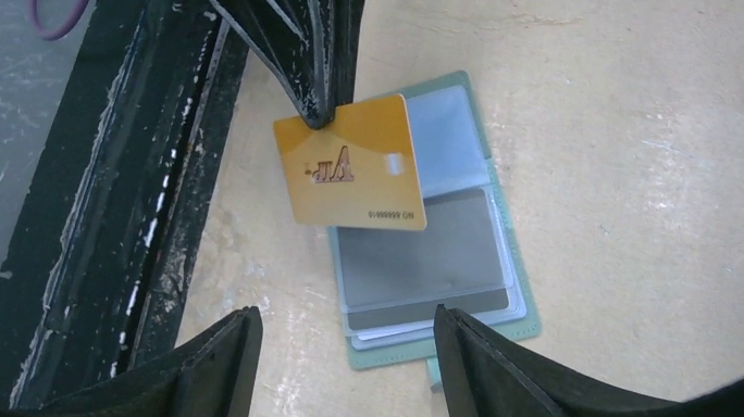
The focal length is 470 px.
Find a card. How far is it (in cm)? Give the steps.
Pixel: (350, 161)
Opposite edges: (338, 107), (360, 227)
Size in the image = sqrt((360 - 338)^2 + (227 - 107)^2) = 122 px
Actual size ≈ 5.3 cm
Depth = focal length * actual size / size in the image = 470 * 5.3 / 122 = 20.4 cm
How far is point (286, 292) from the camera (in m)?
0.286
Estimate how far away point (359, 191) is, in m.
0.205
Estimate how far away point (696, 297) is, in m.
0.234
